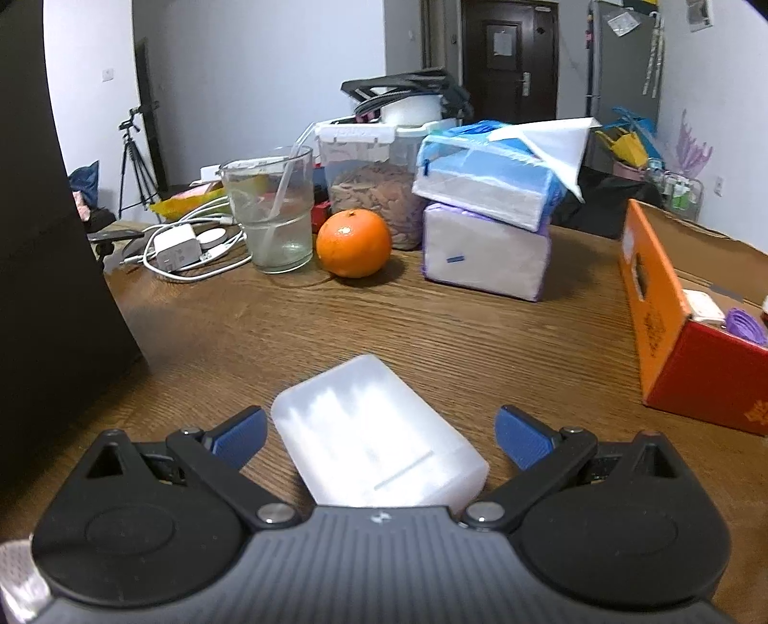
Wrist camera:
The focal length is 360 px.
How broad is the orange?
1) 6.3 cm
2) 9.0 cm
=> 1
what depth is the translucent white container at pixel x=364, y=440 at
1) 13.9 cm
2) 9.0 cm
=> 1
Which is farther out, the orange or the white square adapter?
1) the orange
2) the white square adapter
=> 2
